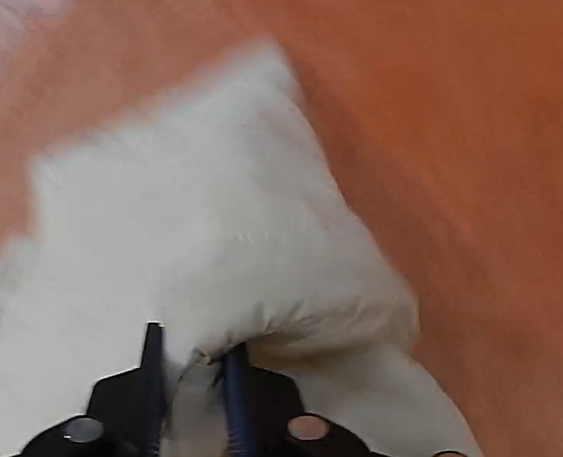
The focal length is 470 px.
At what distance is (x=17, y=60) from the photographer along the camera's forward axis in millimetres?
771

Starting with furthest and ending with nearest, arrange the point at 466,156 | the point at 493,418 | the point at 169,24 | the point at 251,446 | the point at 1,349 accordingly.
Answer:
1. the point at 169,24
2. the point at 1,349
3. the point at 466,156
4. the point at 493,418
5. the point at 251,446

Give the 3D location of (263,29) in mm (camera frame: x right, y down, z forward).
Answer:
(-8, -131, 294)

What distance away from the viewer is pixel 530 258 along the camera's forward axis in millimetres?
140

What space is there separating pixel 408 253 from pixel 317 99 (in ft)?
0.335

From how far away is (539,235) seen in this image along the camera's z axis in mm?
141

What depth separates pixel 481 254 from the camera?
0.151 metres

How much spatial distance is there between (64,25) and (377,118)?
65.2cm

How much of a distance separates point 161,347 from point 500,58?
174 millimetres

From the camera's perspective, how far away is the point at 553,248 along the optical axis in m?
0.136

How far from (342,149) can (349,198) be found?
0.087 ft

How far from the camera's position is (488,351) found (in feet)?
0.442

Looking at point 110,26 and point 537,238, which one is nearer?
point 537,238

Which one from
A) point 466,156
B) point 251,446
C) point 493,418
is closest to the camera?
point 251,446

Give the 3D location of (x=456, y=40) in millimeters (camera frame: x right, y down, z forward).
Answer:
(84, -85, 197)

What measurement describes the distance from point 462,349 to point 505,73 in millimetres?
112

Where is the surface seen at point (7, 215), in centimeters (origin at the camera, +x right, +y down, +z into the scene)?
(-27.4, -1.2, 42.2)

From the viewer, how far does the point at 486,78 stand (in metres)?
0.179

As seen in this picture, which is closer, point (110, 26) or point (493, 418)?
point (493, 418)

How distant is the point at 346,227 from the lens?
0.150 m

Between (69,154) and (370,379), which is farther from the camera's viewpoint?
(69,154)

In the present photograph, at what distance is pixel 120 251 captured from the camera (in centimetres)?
22.7

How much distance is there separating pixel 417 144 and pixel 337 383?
0.102 m
